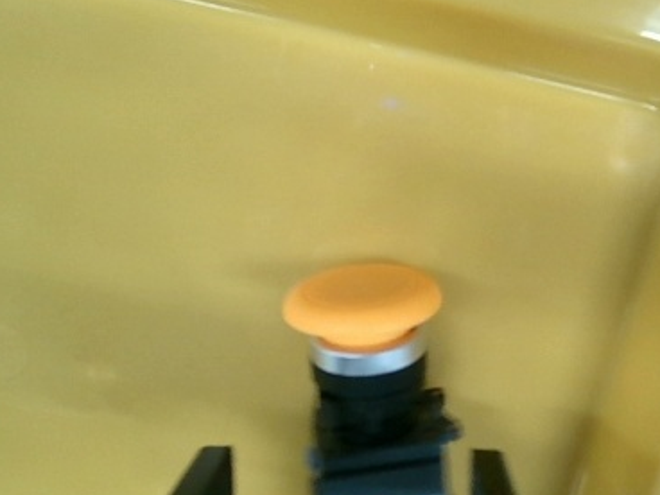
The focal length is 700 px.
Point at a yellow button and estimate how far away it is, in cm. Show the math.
Pixel: (363, 309)
Opposite edges: (284, 307), (438, 307)
Size in the image = 438 - 284 = 154 px
Real size ≈ 3.9 cm
Depth = focal length × real size / size in the image = 700 × 3.9 / 154 = 17.7 cm
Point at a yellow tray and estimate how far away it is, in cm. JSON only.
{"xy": [131, 95], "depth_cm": 18.1}
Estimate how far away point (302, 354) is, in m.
0.198
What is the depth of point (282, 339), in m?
0.197
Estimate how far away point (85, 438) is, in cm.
20.5
